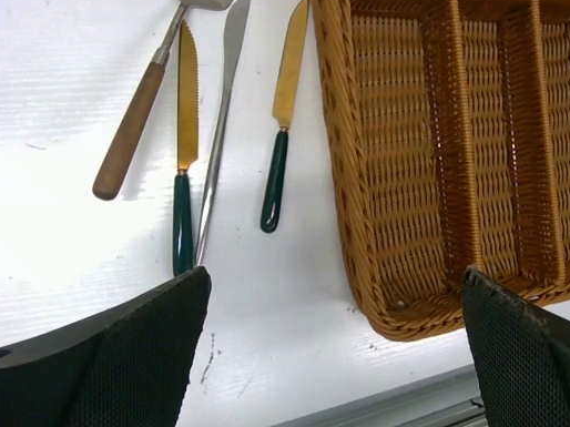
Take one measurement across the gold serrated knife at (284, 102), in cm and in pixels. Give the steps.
Real size ≈ 18.7 cm
Endpoints: (266, 232), (298, 4)
Apparent size = sqrt((298 - 266)^2 + (232 - 4)^2) = 230 px
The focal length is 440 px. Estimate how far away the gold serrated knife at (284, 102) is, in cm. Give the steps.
Depth = focal length * real size / apparent size = 440 * 18.7 / 230 = 35.8 cm
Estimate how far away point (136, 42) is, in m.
0.312
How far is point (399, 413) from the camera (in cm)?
40.4
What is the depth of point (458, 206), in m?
0.373
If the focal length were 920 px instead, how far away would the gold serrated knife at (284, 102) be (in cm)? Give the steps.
Depth = focal length * real size / apparent size = 920 * 18.7 / 230 = 74.8 cm
